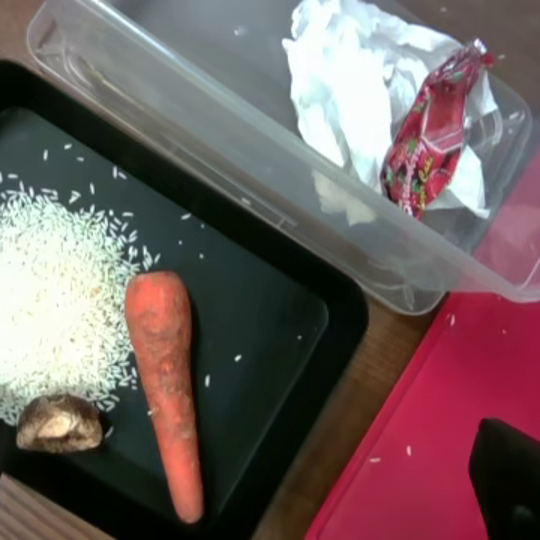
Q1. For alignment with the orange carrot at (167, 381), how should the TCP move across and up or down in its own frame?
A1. In the gripper's own frame, pointing the fingers straight at the orange carrot at (167, 381) calls for a shift of 4.0 centimeters to the left and 10.3 centimeters down.

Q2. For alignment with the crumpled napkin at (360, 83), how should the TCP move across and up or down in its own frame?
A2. It's 7.4 centimeters to the right and 4.5 centimeters up.

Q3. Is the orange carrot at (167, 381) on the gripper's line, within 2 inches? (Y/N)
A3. N

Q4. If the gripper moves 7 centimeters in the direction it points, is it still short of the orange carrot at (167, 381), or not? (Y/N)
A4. Y

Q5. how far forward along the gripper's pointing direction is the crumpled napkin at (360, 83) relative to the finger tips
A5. 24.4 centimeters in the pointing direction.

